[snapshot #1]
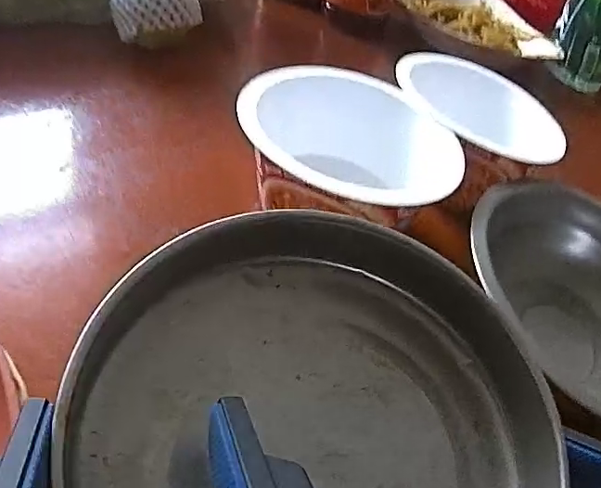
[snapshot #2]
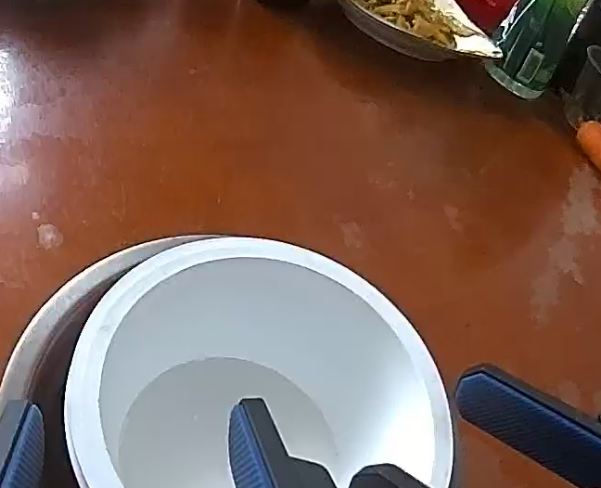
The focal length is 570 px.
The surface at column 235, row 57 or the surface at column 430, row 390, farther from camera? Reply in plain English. Between the surface at column 235, row 57 and the surface at column 430, row 390, the one lying at greater depth is the surface at column 235, row 57.
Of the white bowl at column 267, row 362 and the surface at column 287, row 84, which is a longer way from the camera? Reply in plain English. Of the white bowl at column 267, row 362 and the surface at column 287, row 84, the one with the larger depth is the surface at column 287, row 84.
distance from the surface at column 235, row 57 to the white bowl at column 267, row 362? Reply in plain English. The real-world distance between the surface at column 235, row 57 and the white bowl at column 267, row 362 is approximately 9.6 in.
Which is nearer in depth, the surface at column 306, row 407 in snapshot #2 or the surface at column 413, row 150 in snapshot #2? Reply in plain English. Comparing how far the surface at column 306, row 407 in snapshot #2 and the surface at column 413, row 150 in snapshot #2 are from the camera, the nearer is the surface at column 306, row 407 in snapshot #2.
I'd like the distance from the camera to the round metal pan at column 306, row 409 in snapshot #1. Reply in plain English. The round metal pan at column 306, row 409 in snapshot #1 appears at a camera distance of 6.0 in.
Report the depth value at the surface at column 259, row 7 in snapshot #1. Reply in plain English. The camera depth at the surface at column 259, row 7 in snapshot #1 is 19.0 in.
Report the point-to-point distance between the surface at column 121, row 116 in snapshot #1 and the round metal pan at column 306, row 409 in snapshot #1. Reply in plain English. The distance of the surface at column 121, row 116 in snapshot #1 from the round metal pan at column 306, row 409 in snapshot #1 is about 9.3 in.
